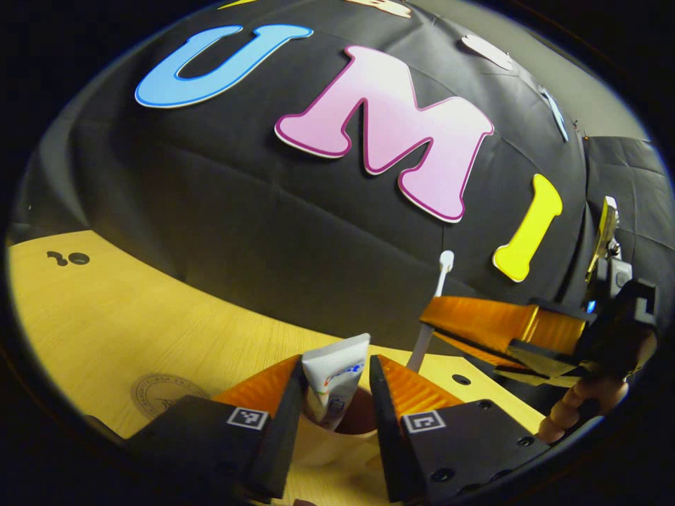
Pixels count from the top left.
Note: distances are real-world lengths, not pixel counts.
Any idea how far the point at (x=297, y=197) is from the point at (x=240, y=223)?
10.7 centimeters.
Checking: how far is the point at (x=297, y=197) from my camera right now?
33.1 centimeters.
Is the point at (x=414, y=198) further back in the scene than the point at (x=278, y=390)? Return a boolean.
True
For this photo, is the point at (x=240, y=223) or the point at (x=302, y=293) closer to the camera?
The point at (x=240, y=223).
